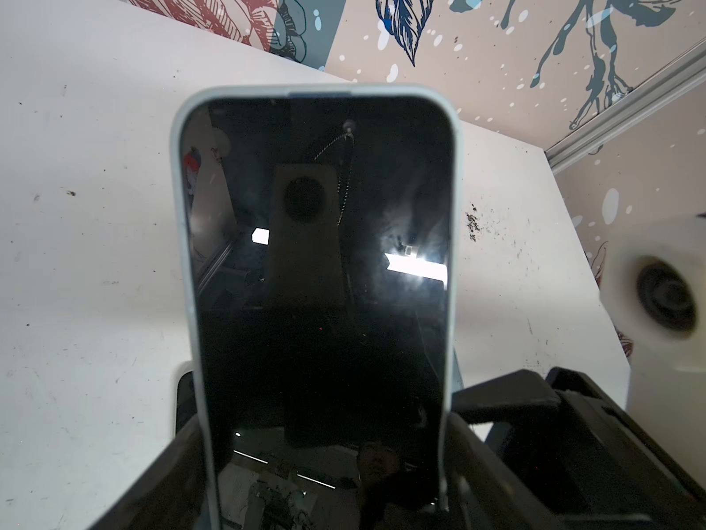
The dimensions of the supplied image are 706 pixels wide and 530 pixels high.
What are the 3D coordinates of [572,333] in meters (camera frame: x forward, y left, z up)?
(0.507, -0.339, -0.100)

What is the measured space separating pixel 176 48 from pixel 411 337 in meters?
0.439

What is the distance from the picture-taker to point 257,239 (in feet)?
0.261

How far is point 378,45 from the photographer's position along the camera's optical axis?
45.5 cm

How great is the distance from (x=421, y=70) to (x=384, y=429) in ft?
1.797

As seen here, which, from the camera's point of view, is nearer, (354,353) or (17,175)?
(354,353)

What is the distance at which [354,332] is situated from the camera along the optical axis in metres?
0.088

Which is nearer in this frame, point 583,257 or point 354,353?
point 354,353

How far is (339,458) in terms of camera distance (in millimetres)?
93

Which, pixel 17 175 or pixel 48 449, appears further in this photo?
pixel 17 175

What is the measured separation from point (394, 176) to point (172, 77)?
0.382m

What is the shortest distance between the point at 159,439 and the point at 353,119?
260mm

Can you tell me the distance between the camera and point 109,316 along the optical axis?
8.86 inches

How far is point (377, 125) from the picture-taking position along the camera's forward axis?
0.245ft

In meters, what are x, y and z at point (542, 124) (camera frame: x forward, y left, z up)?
(0.652, -0.386, 0.271)

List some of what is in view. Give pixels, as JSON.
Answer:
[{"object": "black-screened phone", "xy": [315, 283]}, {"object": "pale grey-blue phone case", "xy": [182, 230]}]

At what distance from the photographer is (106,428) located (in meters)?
0.203

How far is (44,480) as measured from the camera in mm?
180
